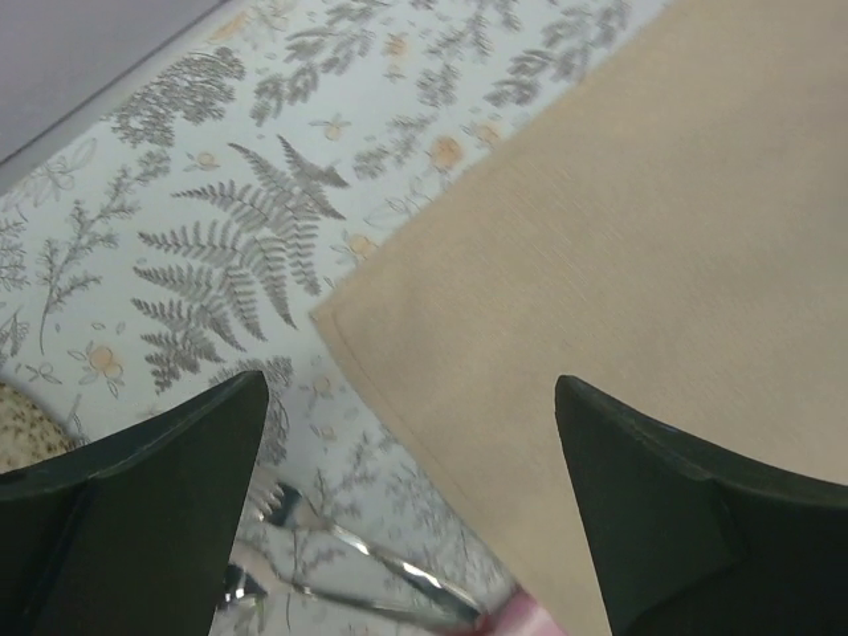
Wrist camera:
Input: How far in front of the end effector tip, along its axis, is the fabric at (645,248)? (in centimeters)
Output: 14.4
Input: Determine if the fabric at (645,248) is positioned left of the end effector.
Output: no
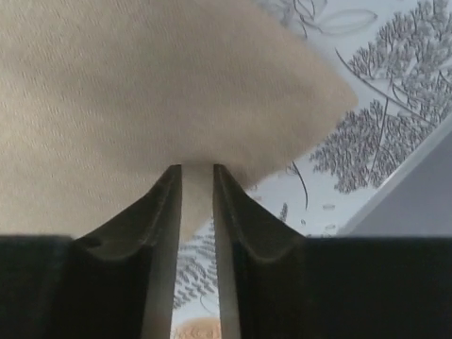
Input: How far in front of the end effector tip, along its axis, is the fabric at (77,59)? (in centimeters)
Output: 2.0
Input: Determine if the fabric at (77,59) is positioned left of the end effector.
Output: yes
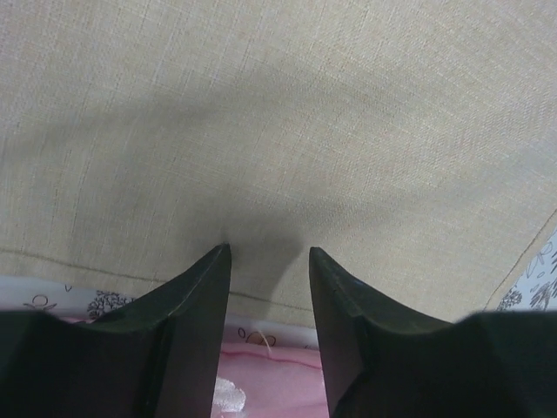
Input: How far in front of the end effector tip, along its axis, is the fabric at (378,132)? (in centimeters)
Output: 3.9
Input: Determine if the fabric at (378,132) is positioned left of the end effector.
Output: no
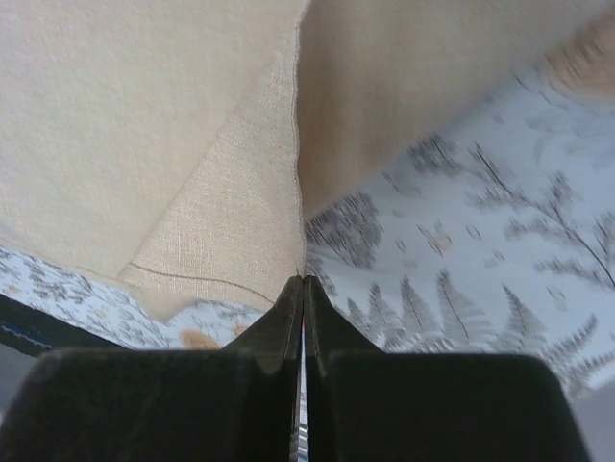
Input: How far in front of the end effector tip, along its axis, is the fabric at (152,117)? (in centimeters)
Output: 7.4
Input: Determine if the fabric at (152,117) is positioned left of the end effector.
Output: yes
